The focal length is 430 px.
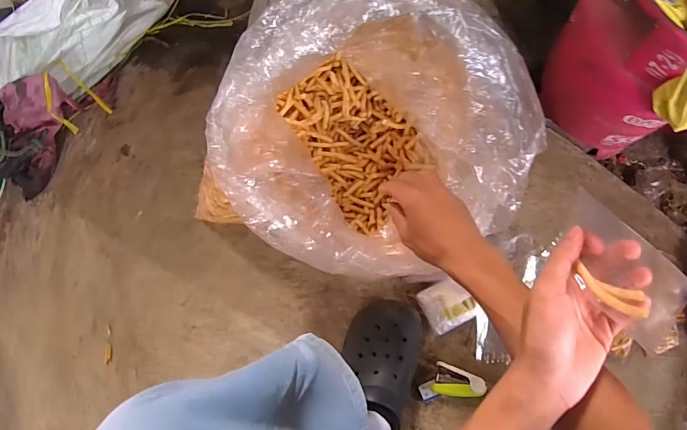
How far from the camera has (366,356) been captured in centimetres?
58.5

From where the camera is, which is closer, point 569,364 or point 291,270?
point 569,364

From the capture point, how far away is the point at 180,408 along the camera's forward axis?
0.843 ft

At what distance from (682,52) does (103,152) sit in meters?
0.983

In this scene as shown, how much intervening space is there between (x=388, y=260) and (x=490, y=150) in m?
0.174

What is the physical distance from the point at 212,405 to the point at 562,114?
69.5 centimetres

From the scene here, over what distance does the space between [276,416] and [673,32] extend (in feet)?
1.813

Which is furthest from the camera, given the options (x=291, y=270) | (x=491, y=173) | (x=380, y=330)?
(x=291, y=270)

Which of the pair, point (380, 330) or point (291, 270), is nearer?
point (380, 330)

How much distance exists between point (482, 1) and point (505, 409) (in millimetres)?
629

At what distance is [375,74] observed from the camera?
1.792 ft

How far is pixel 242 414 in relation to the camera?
1.038 feet

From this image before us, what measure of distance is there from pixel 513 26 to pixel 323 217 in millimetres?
509

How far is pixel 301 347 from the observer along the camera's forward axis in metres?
0.466

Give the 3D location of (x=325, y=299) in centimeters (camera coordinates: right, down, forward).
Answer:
(-3.0, 13.4, 66.8)

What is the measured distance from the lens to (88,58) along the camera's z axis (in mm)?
771

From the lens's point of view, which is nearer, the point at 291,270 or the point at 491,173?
the point at 491,173

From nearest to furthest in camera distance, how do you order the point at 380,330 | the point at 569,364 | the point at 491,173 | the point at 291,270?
the point at 569,364
the point at 491,173
the point at 380,330
the point at 291,270

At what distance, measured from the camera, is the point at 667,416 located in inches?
21.92

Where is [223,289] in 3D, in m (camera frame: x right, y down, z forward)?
(-0.207, 0.121, 0.701)

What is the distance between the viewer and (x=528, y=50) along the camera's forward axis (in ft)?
2.226

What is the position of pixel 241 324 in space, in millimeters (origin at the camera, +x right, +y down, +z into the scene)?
(-174, 179, 686)

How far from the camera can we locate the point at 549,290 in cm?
25.7
